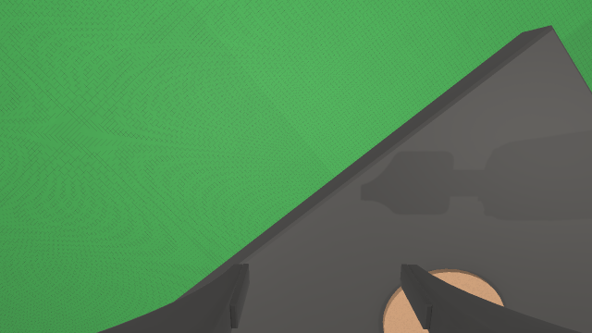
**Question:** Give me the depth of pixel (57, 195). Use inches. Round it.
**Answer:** 44 inches.

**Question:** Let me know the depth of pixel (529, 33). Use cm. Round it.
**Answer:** 20 centimetres.

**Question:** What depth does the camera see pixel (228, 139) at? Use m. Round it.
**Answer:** 1.05 metres.

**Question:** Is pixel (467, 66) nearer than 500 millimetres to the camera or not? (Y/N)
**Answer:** N.

